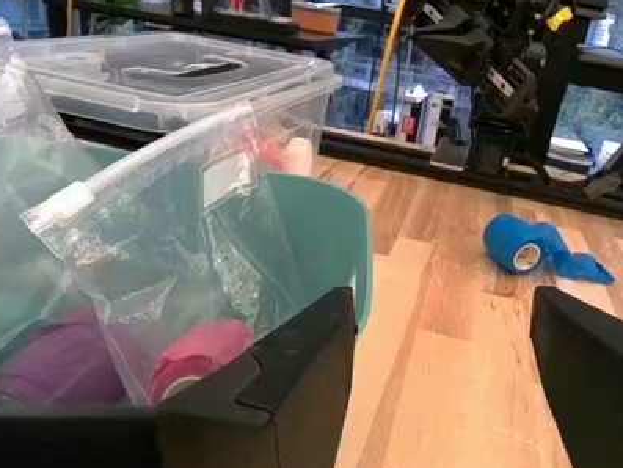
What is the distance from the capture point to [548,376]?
90 mm

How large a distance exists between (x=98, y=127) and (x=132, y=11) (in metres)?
2.550

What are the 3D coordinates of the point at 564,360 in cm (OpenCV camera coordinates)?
(4.4, 2.2, 8.3)

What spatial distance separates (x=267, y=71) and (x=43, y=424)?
45.8 cm

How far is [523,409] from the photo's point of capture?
30.4cm

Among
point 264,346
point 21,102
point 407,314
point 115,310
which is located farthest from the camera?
point 407,314

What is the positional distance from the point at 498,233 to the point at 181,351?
337 millimetres

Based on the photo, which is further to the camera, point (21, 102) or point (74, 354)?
point (21, 102)

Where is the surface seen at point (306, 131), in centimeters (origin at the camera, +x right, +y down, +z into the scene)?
(-0.3, -10.6, 52.9)

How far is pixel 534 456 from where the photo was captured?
10.77 inches

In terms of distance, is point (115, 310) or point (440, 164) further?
point (440, 164)

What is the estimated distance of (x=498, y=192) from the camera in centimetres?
67.6

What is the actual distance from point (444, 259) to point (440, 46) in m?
0.238

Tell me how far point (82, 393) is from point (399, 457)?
6.33 inches

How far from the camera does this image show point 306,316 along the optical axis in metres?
0.091

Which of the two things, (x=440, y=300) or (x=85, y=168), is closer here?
(x=85, y=168)

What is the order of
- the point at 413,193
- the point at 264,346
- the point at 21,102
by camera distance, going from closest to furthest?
the point at 264,346 < the point at 21,102 < the point at 413,193

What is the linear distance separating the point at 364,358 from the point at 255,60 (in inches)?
12.19

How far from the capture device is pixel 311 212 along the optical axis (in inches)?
12.74

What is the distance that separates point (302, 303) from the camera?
0.320 meters

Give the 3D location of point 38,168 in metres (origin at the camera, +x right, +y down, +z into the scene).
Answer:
(-0.140, -0.034, 0.285)

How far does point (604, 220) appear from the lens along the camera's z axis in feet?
2.010

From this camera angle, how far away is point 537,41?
56.0 centimetres
